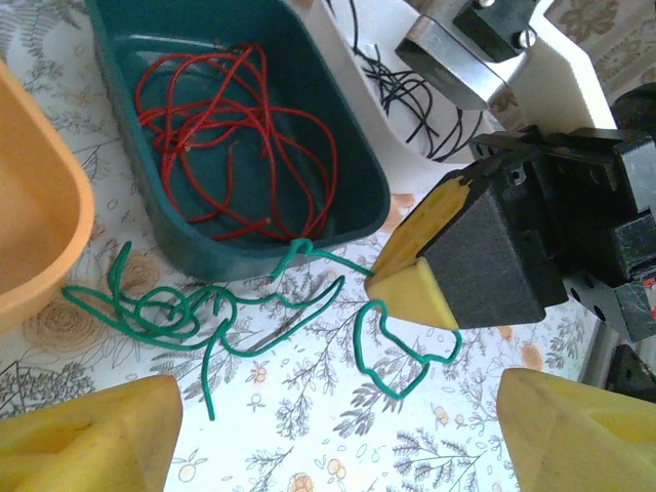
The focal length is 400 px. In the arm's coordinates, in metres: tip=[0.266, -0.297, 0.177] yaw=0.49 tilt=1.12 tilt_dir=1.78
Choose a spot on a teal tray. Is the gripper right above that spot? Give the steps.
Teal tray: at (137, 31)
Going straight down, the gripper lands at: (192, 460)
Offset right in the picture ~ -0.102 m
Offset up in the picture ~ 0.293 m
Picture right, in the arm's axes = (cos(yaw), sin(yaw)) = (cos(0.49), sin(0.49)) = (0.882, 0.471)
Picture up, in the arm's axes = (-sin(yaw), cos(yaw)) = (-0.471, 0.882)
Move = offset right * picture right + offset up * picture up = -0.102 * (0.882, 0.471) + 0.293 * (-0.471, 0.882) = (-0.228, 0.210) m
Goal = tip + move = (0.266, -0.297) + (-0.228, 0.210) = (0.038, -0.087) m
Distance to move = sqrt((-0.228)**2 + 0.210**2) = 0.310 m
Lined up (within 0.02 m)? 0.310 >= 0.02, so no
